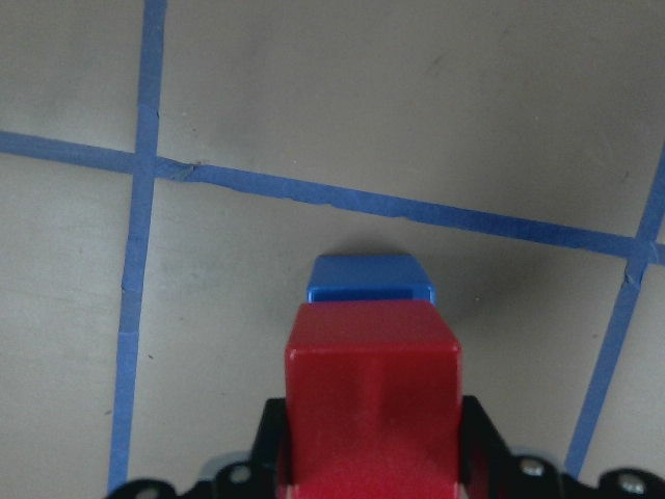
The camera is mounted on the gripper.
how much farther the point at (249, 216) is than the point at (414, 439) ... 9 centimeters
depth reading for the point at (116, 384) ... 25 centimeters
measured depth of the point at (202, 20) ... 21 centimeters
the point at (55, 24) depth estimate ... 21 centimeters
